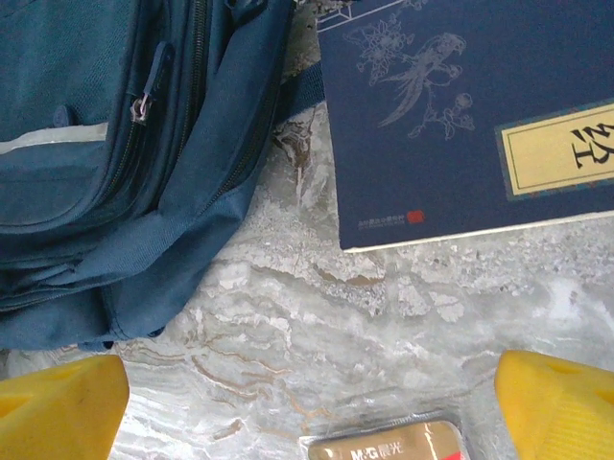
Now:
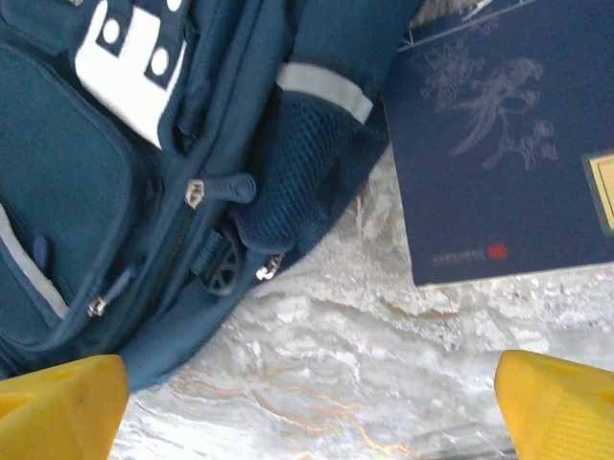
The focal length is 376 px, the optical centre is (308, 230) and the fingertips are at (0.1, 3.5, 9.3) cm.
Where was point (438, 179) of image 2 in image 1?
[368, 148]
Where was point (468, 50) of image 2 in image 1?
[401, 25]
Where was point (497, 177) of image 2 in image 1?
[420, 146]
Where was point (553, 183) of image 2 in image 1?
[468, 152]
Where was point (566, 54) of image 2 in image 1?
[487, 30]
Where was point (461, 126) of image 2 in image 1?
[392, 98]
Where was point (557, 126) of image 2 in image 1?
[476, 98]
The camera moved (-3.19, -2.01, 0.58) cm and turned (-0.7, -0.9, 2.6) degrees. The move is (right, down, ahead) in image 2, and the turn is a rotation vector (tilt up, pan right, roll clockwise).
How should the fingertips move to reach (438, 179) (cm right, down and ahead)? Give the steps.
In image 1: (368, 148)
Lens distortion: small
With the camera's turn undone = (368, 148) rotated by (0.7, 0.9, -2.6) degrees = (370, 140)
Shift in x = 370 - 438 = -68 px
Pixels from centre = 370 - 308 = 62 px
Depth = (focal length × move right - pixels from centre × move ahead) / shift = (376 × (-3.19) - 62 × 0.58) / (-68) = (-1199.44 - 35.96) / (-68) = -1235.4 / (-68) = 18.2 cm
Right of the camera = (x - centre x) × depth / focal length = (438 - 308) × 18.2 / 376 = 6.3 cm
Down from the camera = (y - centre y) × depth / focal length = (179 - 230) × 18.2 / 376 = -2.5 cm
Offset = (right, down, depth) - fingertips = (6.3, -2.5, 18.2) - (0.1, 3.5, 9.3) = (6.2, -6.0, 8.9) cm
Would closing now pinch that exact spot? no
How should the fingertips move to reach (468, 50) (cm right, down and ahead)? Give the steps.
In image 1: (401, 25)
Lens distortion: small
With the camera's turn undone = (401, 25) rotated by (0.7, 0.9, -2.6) degrees = (398, 14)
Shift in x = 398 - 468 = -70 px
Pixels from centre = 398 - 308 = 90 px
Depth = (focal length × move right - pixels from centre × move ahead) / shift = (376 × (-3.19) - 90 × 0.58) / (-70) = (-1199.44 - 52.2) / (-70) = -1251.64 / (-70) = 17.9 cm
Right of the camera ≈ 7.7 cm
Down from the camera ≈ -8.7 cm
Offset = (right, down, depth) - fingertips = (7.7, -8.7, 17.9) - (0.1, 3.5, 9.3) = (7.6, -12.2, 8.6) cm
Would closing now pinch that exact spot? no
